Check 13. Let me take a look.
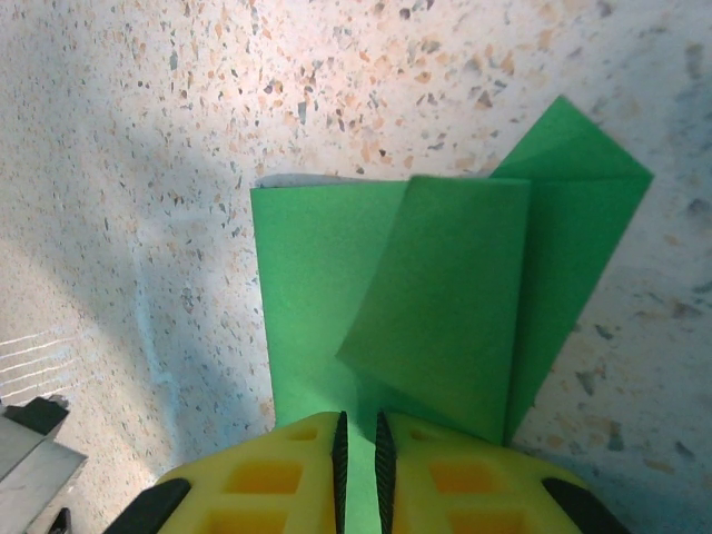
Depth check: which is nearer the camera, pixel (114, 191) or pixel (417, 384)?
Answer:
pixel (417, 384)
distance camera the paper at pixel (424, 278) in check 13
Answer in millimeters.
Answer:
78
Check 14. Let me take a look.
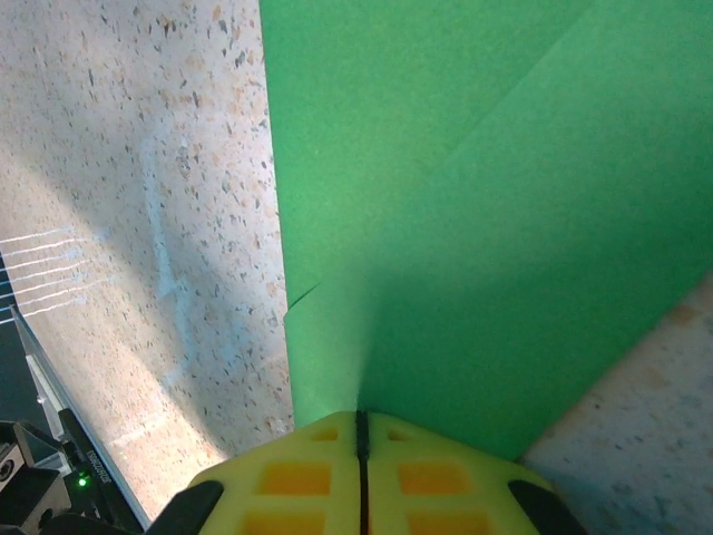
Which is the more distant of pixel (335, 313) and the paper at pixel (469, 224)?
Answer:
pixel (335, 313)
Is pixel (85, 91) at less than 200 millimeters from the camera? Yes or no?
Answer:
Yes.
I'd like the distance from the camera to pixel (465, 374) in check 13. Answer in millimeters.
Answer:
76
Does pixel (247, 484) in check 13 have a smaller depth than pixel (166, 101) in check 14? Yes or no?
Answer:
Yes.
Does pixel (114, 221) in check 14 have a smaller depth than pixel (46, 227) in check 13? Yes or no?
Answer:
Yes.
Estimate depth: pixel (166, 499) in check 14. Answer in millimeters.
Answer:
256
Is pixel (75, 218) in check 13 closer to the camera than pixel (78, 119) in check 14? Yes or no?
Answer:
No.
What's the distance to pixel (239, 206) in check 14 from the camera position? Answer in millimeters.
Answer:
106
